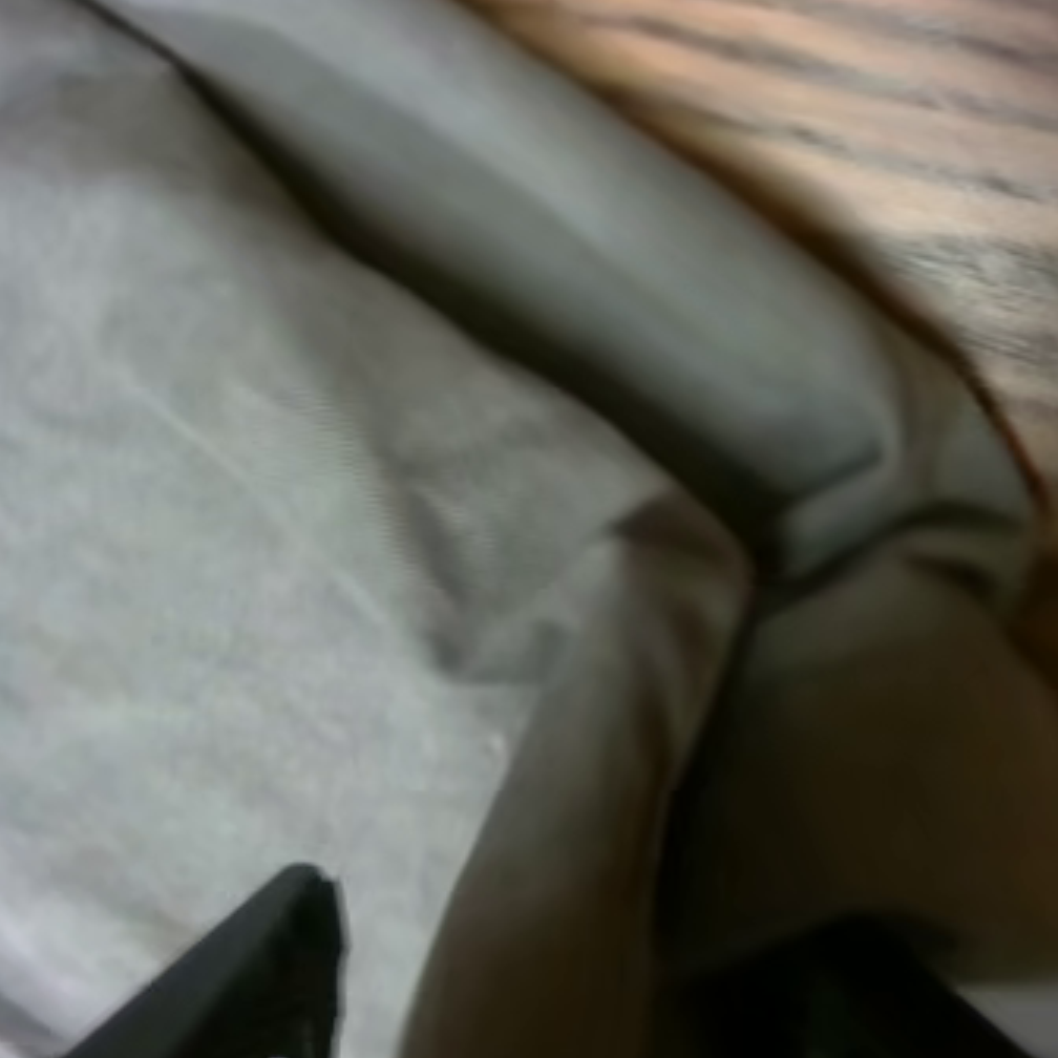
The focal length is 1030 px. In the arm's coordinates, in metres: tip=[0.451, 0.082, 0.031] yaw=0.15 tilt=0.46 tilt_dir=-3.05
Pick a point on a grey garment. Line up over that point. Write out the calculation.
Grey garment: pixel (181, 533)
Going straight down, the gripper lands at: (660, 755)
Error right in the picture ~ -0.065 m
Error up in the picture ~ 0.018 m
Picture right, in the arm's axes = (cos(yaw), sin(yaw)) = (cos(0.15), sin(0.15)) = (0.989, 0.149)
Picture up, in the arm's axes = (-sin(yaw), cos(yaw)) = (-0.149, 0.989)
Move = error right * picture right + error up * picture up = -0.065 * (0.989, 0.149) + 0.018 * (-0.149, 0.989) = (-0.067, 0.008) m
Goal = tip + move = (0.451, 0.082) + (-0.067, 0.008) = (0.384, 0.090) m
Length of the move = sqrt((-0.067)**2 + 0.008**2) = 0.067 m
Already lined up (within 0.02 m)? 0.067 >= 0.02, so no
